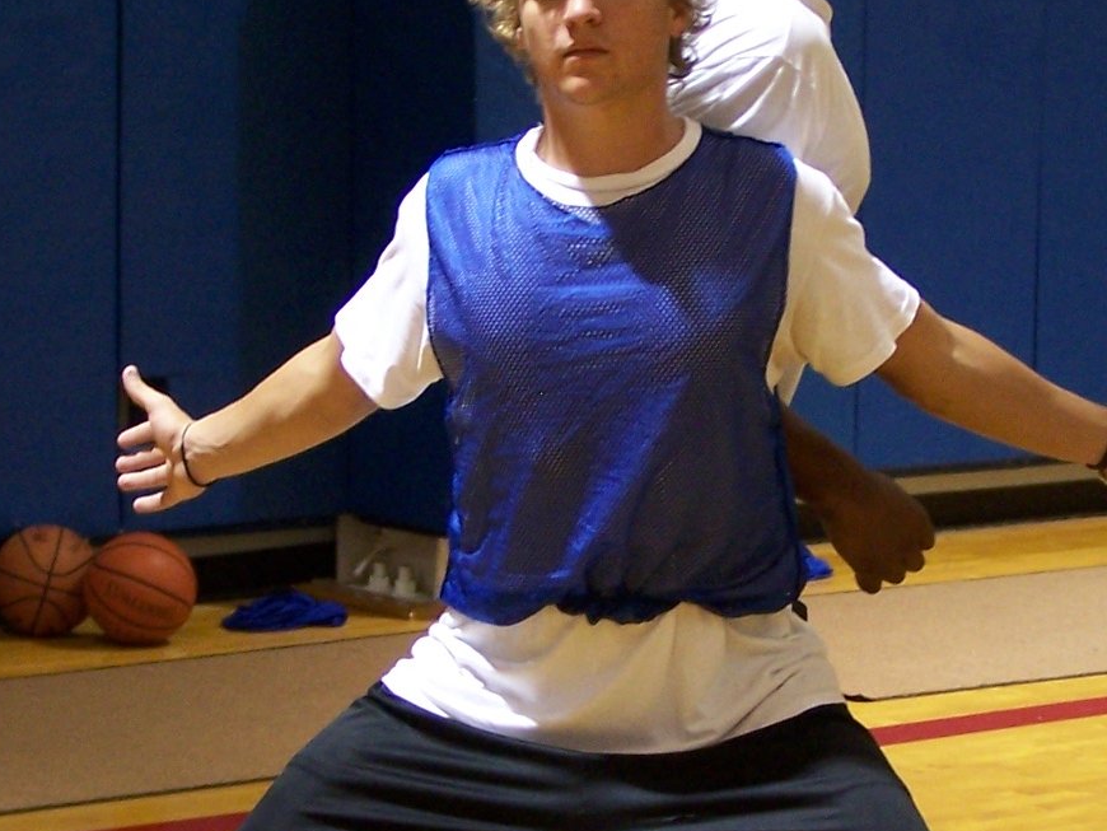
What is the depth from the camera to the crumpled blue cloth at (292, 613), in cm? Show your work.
Opposite edges: (222, 621), (346, 609)
True size across the view ≈ 30.9 cm
Size in pixels = √((346 − 222)² + (621 − 609)²) = 125 px
Focal length ≈ 3080 px
Distance = focal length × true size ÷ size in pixels = 3080 × 30.9 ÷ 125 = 761.4 cm
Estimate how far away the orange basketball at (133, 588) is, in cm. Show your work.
Opposite edges: (140, 531), (140, 645)
True size across the view ≈ 27.0 cm
Size in pixels = 645 − 531 = 114 px
Distance = focal length × true size ÷ size in pixels = 3080 × 27.0 ÷ 114 = 729.5 cm
